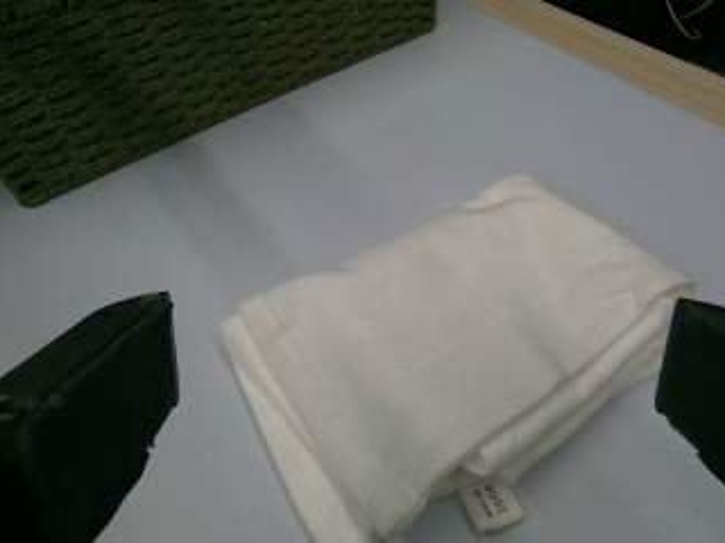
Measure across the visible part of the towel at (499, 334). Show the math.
Physical size ≈ 20.6 cm
Opposite edges: (267, 443), (659, 259)
Apparent size = √((659 - 267)² + (443 - 259)²) = 433 px
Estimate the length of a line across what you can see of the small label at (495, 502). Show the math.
Physical size ≈ 2.2 cm
Opposite edges: (468, 514), (515, 495)
Apparent size = √((515 - 468)² + (514 - 495)²) = 51 px
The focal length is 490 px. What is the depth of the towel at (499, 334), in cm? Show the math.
Distance from the camera = focal length · physical size / apparent size = 490 · 20.6 / 433 = 23.3 cm
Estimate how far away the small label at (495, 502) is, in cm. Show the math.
Distance from the camera = focal length · physical size / apparent size = 490 · 2.2 / 51 = 21.1 cm
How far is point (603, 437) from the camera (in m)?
0.225
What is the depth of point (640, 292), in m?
0.227
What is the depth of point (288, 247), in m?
0.309
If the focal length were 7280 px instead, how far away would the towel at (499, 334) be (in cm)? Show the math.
Distance from the camera = focal length · physical size / apparent size = 7280 · 20.6 / 433 = 346.3 cm
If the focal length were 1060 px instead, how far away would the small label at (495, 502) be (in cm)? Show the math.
Distance from the camera = focal length · physical size / apparent size = 1060 · 2.2 / 51 = 45.7 cm
